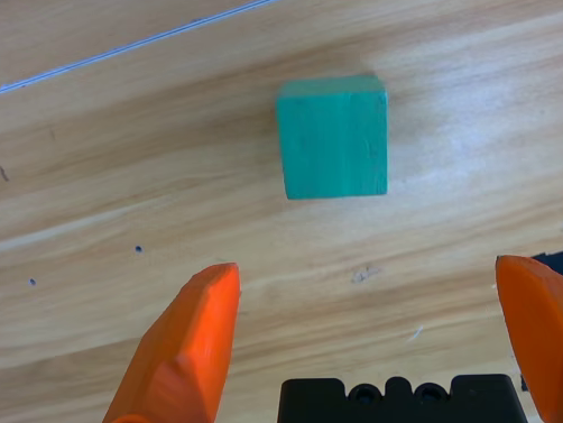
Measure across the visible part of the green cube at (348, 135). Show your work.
True size ≈ 4.0 cm
Opposite edges: (279, 141), (387, 133)
Size in pixels = √((387 − 279)² + (141 − 133)²) = 108 px
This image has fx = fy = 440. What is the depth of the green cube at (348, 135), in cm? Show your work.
Distance = focal length × true size / size in pixels = 440 × 4.0 / 108 = 16.3 cm
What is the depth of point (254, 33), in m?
0.183
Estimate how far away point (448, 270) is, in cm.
24.2
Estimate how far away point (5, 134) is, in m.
0.202
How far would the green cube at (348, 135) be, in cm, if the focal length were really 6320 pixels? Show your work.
Distance = focal length × true size / size in pixels = 6320 × 4.0 / 108 = 234.1 cm
